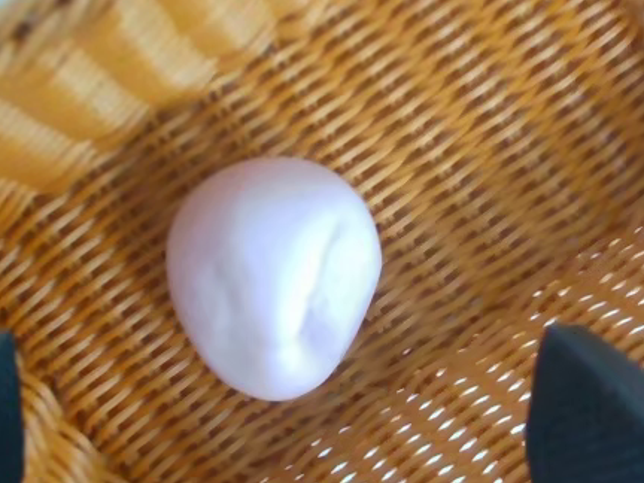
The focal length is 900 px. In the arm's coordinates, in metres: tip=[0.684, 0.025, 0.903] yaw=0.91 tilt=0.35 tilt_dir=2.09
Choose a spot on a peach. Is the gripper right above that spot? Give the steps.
Peach: pixel (275, 276)
Where the gripper would land: (202, 248)
Offset right in the image ~ 0.019 m
Offset up in the image ~ -0.006 m
Image right, in the arm's axes = (cos(yaw), sin(yaw)) = (cos(0.91), sin(0.91)) = (0.614, 0.790)
Image up, in the arm's axes = (-sin(yaw), cos(yaw)) = (-0.790, 0.614)
Move = offset right * image right + offset up * image up = 0.019 * (0.614, 0.790) + (-0.006) * (-0.790, 0.614) = (0.016, 0.011) m
Goal = tip + move = (0.684, 0.025) + (0.016, 0.011) = (0.700, 0.036) m
Length of the move = sqrt(0.016**2 + 0.011**2) = 0.019 m
Lined up (within 0.02 m)? 0.019 < 0.02, so yes
